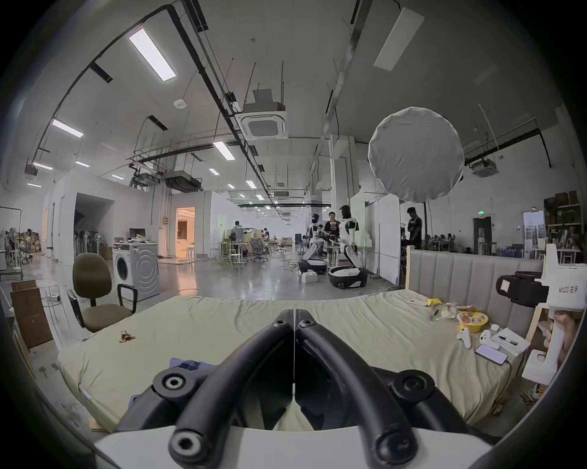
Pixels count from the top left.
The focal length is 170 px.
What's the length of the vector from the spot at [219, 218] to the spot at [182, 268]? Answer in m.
3.072 m
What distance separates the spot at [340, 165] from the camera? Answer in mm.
6345 mm
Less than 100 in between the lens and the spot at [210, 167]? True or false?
false
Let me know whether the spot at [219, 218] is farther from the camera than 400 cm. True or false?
true
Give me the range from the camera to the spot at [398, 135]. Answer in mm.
1039 mm
